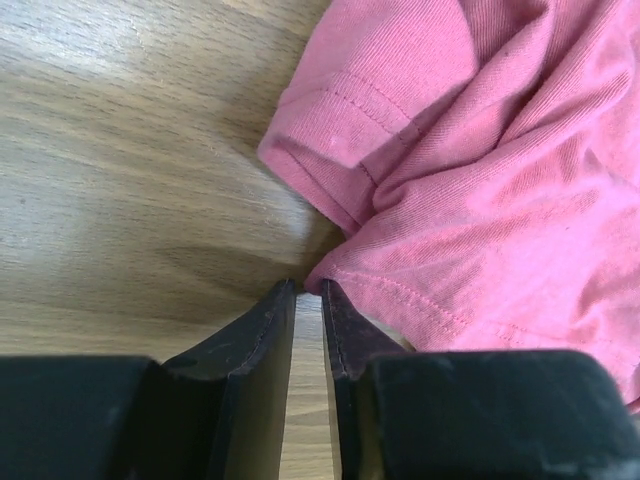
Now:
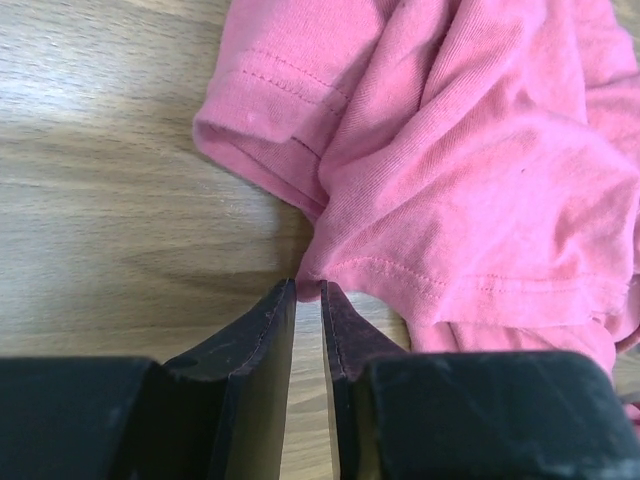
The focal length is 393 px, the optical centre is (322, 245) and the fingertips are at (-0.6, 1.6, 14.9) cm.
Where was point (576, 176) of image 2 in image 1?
[613, 241]
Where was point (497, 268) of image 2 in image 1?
[520, 320]
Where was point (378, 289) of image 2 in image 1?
[393, 317]
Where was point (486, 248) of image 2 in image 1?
[515, 298]
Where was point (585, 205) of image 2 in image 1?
[617, 273]
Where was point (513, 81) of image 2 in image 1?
[584, 142]
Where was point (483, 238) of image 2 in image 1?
[515, 288]
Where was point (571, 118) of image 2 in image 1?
[630, 184]
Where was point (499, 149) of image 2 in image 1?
[559, 207]
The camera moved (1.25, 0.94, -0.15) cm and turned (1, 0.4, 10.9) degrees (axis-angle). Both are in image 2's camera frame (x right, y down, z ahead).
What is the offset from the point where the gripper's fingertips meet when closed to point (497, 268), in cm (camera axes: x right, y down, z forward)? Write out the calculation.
Match in image 1: (520, 320)
Lens distortion: small
Without the rotation = (520, 320) rotated by (-1, -0.4, -10.9) degrees = (528, 288)
Parallax in x = 528 - 497 = 31 px
Pixels from centre = 528 - 322 = 206 px
Depth = (focal length * move right - pixels from centre * move ahead) / parallax = (393 * 1.25 - 206 * (-0.15)) / 31 = (491.25 - (-30.9)) / 31 = 522.15 / 31 = 16.8 cm
Right of the camera = (x - centre x) * depth / focal length = (497 - 322) * 16.8 / 393 = 7.5 cm
Down from the camera = (y - centre y) * depth / focal length = (268 - 245) * 16.8 / 393 = 1.0 cm
From the fingertips = (right, down, depth) - fingertips = (7.5, 1.0, 16.8) - (-0.6, 1.6, 14.9) = (8.1, -0.6, 1.9) cm
Between the fingers? no
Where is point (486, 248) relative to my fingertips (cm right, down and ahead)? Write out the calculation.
Match in image 1: (515, 298)
Lens distortion: small
Without the rotation = (515, 298) rotated by (-1, -0.4, -10.9) degrees = (519, 268)
Parallax in x = 519 - 486 = 33 px
Pixels from centre = 519 - 322 = 197 px
Depth = (focal length * move right - pixels from centre * move ahead) / parallax = (393 * 1.25 - 197 * (-0.15)) / 33 = (491.25 - (-29.55)) / 33 = 520.8 / 33 = 15.8 cm
Right of the camera = (x - centre x) * depth / focal length = (486 - 322) * 15.8 / 393 = 6.6 cm
Down from the camera = (y - centre y) * depth / focal length = (248 - 245) * 15.8 / 393 = 0.1 cm
From the fingertips = (right, down, depth) - fingertips = (6.6, 0.1, 15.8) - (-0.6, 1.6, 14.9) = (7.2, -1.5, 0.9) cm
Between the fingers? no
